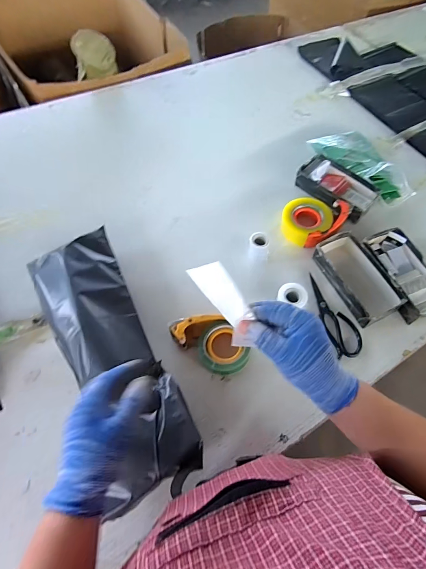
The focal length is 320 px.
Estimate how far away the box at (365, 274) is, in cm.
76.3
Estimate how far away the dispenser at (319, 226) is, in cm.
82.7
